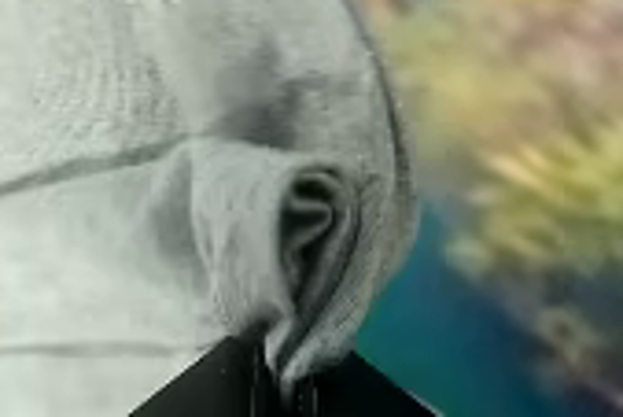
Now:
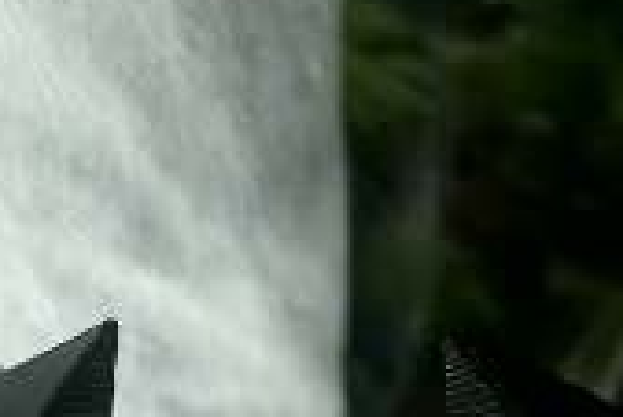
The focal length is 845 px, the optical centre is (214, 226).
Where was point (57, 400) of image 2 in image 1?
on the gripper
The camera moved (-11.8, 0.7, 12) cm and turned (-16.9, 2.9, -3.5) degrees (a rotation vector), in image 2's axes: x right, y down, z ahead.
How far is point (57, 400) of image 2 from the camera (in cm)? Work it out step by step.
Same point in image 1: it moves with the camera, so can't triangulate
Estimated depth ~ 13.4 cm
